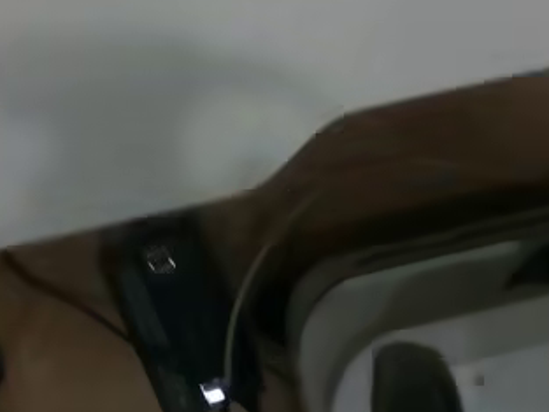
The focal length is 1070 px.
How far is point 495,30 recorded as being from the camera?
0.461 meters

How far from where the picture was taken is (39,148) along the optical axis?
0.444 m

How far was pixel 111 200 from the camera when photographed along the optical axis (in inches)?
17.80

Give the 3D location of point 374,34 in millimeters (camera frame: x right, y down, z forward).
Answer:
(42, -73, 454)

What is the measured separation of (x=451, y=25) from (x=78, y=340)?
0.762 meters

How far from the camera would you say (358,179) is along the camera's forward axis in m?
1.138

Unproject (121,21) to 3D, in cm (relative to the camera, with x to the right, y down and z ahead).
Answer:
(-6.3, -7.6, 43.9)

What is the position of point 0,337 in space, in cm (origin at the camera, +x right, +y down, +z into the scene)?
(-28.5, 13.7, 111.9)

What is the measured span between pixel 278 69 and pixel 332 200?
692 mm

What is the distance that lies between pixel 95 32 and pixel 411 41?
133mm

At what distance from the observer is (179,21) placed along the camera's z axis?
0.442 metres

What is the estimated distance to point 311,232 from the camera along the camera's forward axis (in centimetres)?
114.1

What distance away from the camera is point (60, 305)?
1122 mm

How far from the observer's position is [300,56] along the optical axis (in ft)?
1.482

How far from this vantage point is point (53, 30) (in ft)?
1.432

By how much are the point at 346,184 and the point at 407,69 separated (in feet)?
2.229
